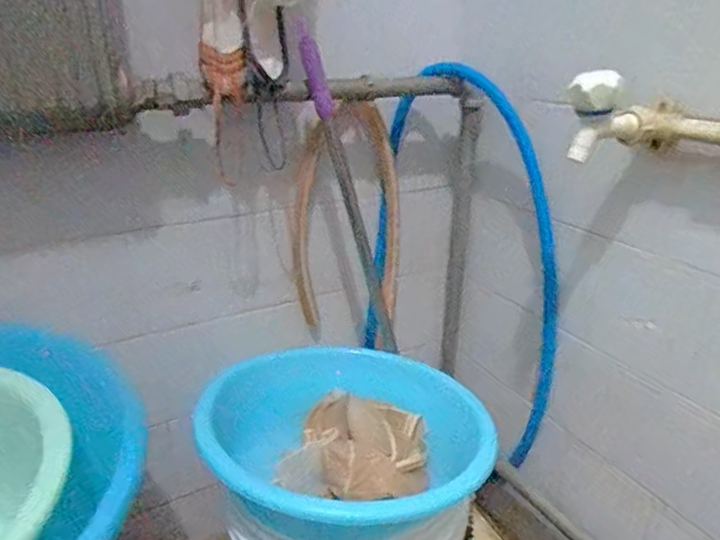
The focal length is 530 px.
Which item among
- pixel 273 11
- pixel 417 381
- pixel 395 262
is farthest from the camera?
pixel 395 262

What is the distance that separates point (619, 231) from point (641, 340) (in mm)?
138

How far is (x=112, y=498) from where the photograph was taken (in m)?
0.807

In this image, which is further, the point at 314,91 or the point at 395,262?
the point at 395,262

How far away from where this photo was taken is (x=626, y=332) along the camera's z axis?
0.674 m

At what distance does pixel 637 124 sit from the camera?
21.10 inches

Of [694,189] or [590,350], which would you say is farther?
[590,350]

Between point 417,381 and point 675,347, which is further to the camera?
point 417,381

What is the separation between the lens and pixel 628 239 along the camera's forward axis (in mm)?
646

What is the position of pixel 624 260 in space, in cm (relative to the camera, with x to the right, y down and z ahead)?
(32.6, -1.1, 65.6)

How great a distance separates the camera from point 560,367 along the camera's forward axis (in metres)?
0.769

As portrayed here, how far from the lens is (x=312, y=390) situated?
0.752 meters

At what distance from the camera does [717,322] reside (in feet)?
1.892

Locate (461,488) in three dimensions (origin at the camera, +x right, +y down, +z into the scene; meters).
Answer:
(0.101, 0.219, 0.532)

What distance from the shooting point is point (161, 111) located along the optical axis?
0.623 m

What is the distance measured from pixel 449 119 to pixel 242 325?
1.464ft

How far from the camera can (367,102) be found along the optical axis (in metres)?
0.731

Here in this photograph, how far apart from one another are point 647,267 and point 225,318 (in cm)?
57.9

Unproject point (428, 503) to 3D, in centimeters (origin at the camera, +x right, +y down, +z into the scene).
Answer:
(6.5, 22.3, 51.0)

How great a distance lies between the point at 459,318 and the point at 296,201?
1.190 feet

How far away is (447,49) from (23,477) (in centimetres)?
83.9

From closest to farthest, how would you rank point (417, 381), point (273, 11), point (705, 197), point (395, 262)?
point (705, 197)
point (273, 11)
point (417, 381)
point (395, 262)

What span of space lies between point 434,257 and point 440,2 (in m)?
0.398
